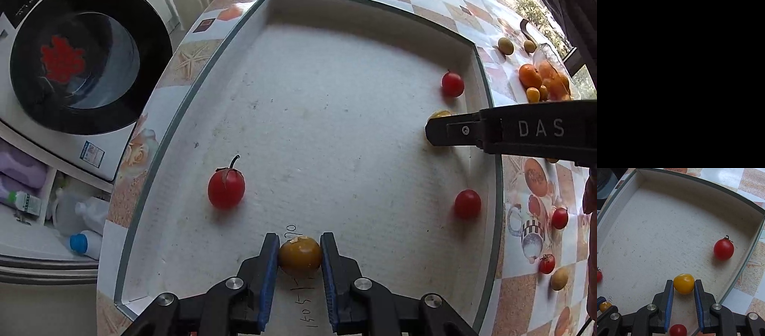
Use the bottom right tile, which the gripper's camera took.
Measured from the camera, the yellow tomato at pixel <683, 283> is 11.5 cm away.
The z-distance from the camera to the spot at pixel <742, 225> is 13.0 cm.
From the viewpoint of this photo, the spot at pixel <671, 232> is 15.4 cm away.
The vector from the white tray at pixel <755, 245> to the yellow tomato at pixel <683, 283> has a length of 7.6 cm.
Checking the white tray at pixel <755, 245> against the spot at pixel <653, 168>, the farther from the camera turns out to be the spot at pixel <653, 168>.
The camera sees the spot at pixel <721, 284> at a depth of 12.5 cm.
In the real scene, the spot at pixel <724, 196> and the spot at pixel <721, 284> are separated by 9.8 cm, point to point.
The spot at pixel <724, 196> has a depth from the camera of 12.1 cm.
